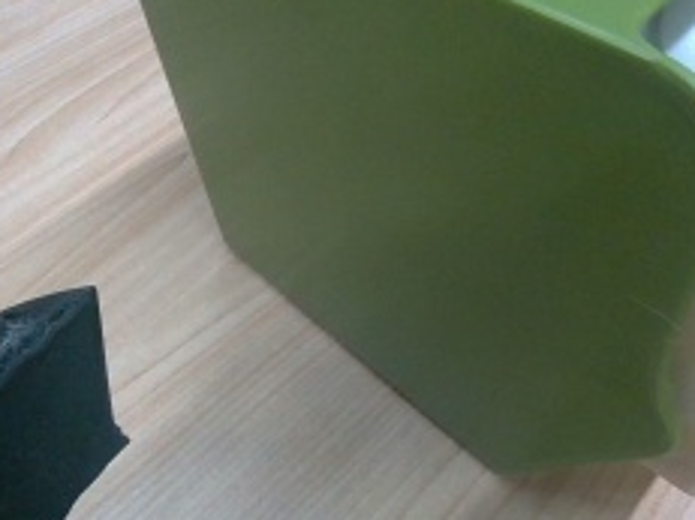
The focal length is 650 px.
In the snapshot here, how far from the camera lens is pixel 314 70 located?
0.12m

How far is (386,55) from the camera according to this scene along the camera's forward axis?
0.338 ft

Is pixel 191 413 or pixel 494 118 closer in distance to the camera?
pixel 494 118

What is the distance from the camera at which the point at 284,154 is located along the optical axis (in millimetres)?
150

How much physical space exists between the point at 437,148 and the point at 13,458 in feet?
0.24

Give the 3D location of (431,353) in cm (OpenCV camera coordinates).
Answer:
(2.0, 2.2, 15.4)

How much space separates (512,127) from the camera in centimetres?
9.1

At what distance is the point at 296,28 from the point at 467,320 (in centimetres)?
6.5

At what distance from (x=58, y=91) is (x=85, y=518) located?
7.78 inches

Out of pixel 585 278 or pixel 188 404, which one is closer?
pixel 585 278

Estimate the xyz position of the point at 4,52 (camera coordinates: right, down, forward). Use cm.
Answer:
(-16.4, -9.9, 31.7)

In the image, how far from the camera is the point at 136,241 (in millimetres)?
234

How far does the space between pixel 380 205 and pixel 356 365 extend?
77 mm

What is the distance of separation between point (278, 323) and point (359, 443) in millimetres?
49

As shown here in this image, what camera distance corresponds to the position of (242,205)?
191 mm

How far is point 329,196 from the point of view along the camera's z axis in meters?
0.15

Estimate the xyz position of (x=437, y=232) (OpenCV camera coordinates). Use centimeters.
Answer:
(1.7, -0.5, 12.1)

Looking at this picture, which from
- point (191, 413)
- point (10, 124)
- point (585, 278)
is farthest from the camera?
point (10, 124)

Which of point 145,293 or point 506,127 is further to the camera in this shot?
point 145,293

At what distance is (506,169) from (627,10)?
0.03 m

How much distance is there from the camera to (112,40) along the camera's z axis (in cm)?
31.6

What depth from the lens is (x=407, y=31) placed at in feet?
0.32

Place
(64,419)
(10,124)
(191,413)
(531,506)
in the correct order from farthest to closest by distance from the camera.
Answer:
(10,124), (191,413), (531,506), (64,419)
